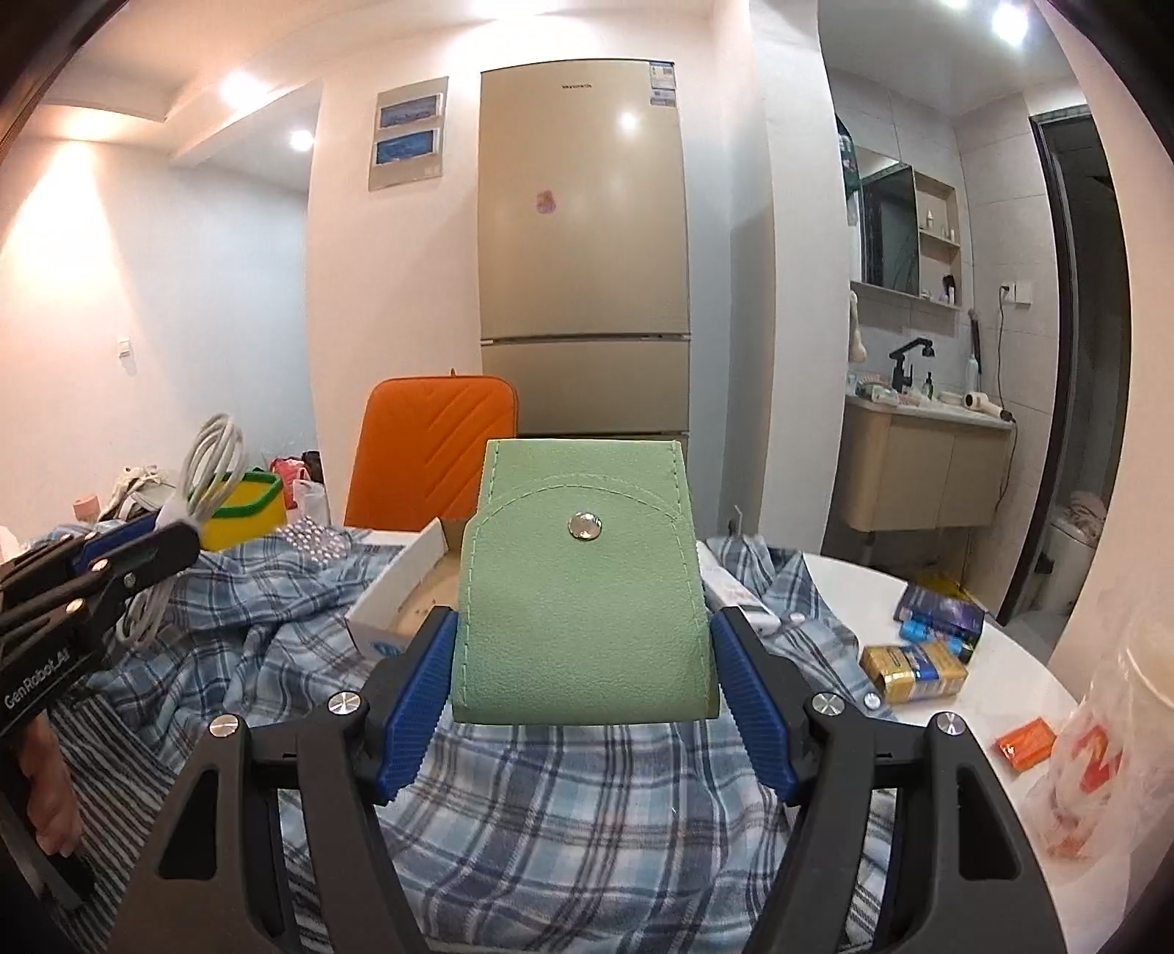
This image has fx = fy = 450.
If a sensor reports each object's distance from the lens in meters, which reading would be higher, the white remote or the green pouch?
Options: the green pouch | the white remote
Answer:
the white remote
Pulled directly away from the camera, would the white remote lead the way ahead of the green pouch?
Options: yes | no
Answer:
yes
